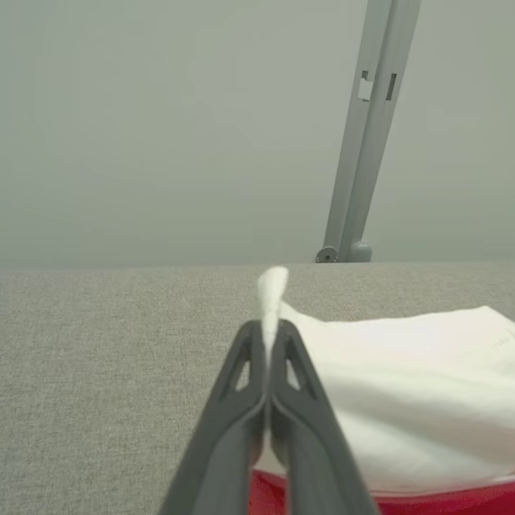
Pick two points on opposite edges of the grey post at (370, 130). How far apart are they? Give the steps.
True size: about 6.0 cm
Edges: (344, 126), (387, 134)
Apparent size = sqrt((387 - 344)^2 + (134 - 126)^2) = 44 px
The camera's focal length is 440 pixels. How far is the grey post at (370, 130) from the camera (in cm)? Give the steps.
Depth = focal length * true size / apparent size = 440 * 6.0 / 44 = 60.0 cm
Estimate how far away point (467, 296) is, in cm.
36.2
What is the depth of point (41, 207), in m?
0.578
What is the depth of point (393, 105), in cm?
56.6
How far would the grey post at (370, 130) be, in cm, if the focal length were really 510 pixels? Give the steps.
Depth = focal length * true size / apparent size = 510 * 6.0 / 44 = 69.5 cm
